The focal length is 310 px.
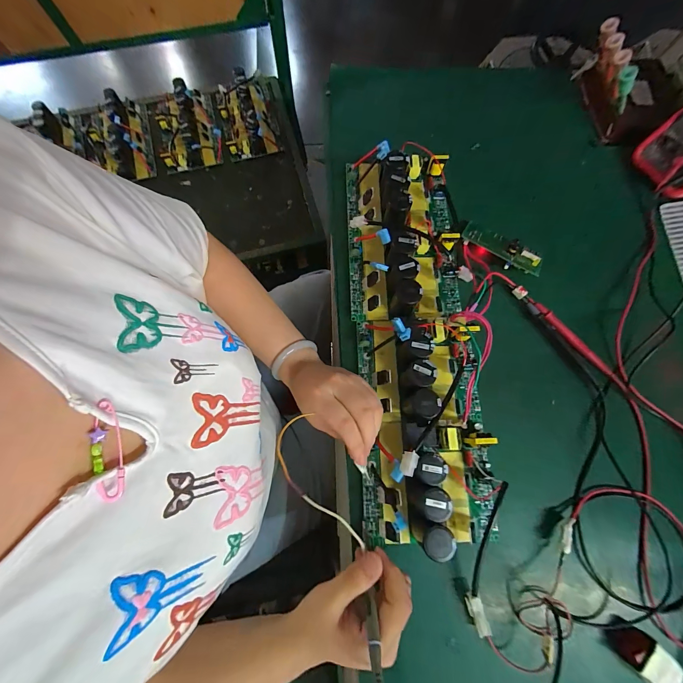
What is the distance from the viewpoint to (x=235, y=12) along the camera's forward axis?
2.379ft

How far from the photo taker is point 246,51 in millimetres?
1532

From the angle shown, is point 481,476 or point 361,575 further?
point 481,476

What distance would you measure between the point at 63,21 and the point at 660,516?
4.146 feet

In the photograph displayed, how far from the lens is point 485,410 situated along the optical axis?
1.190ft

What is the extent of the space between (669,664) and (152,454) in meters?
0.469

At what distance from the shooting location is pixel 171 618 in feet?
0.681

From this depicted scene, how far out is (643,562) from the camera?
1.058 feet

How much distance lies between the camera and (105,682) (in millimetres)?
177

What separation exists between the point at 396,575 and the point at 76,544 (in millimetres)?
225

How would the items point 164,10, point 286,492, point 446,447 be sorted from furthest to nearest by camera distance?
point 164,10
point 286,492
point 446,447

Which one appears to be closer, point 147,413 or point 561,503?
point 147,413

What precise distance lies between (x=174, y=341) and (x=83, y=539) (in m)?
0.126

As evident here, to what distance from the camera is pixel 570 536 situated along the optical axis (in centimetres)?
31.0

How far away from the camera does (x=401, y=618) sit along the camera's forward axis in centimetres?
24.5

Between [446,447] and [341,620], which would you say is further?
[446,447]

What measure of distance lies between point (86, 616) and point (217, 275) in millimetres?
297

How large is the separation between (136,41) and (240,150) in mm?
307

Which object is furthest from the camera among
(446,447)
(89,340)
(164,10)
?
(164,10)

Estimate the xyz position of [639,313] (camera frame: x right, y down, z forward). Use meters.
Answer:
(0.371, -0.035, 0.391)

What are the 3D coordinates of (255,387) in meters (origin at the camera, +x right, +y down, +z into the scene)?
(-0.082, 0.044, 0.296)

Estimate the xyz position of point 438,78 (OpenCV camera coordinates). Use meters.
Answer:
(0.155, -0.419, 0.500)

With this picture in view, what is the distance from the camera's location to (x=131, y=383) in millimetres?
200
